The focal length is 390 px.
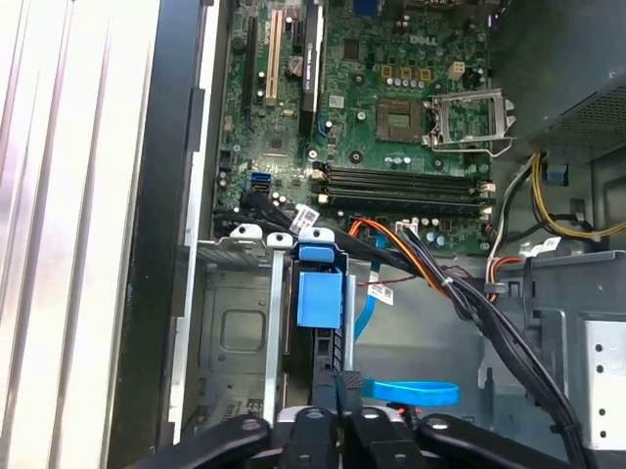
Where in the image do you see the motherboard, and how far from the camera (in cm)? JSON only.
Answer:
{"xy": [391, 108], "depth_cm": 35.3}

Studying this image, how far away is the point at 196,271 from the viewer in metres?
0.292

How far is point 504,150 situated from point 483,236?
0.251 ft

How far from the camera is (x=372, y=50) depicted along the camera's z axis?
0.361 m

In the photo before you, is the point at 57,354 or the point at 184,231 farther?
the point at 57,354

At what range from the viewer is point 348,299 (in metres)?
0.194

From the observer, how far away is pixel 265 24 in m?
0.355

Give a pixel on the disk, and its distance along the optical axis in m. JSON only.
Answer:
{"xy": [317, 298], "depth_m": 0.185}

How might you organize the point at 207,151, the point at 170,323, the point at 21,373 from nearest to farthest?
1. the point at 170,323
2. the point at 207,151
3. the point at 21,373

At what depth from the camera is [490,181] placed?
34.0 centimetres

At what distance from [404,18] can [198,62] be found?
10.37 inches

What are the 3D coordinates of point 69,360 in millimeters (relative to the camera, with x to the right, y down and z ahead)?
(-201, 100, 319)

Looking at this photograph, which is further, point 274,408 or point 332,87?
point 332,87

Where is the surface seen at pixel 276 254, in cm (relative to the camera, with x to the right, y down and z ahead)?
(-1.7, 0.7, 19.0)

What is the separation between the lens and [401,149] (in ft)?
1.146

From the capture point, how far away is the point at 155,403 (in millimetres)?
159

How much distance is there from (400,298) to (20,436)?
1.097 ft

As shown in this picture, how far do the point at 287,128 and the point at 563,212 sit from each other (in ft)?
0.890

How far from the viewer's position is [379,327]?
1.131ft
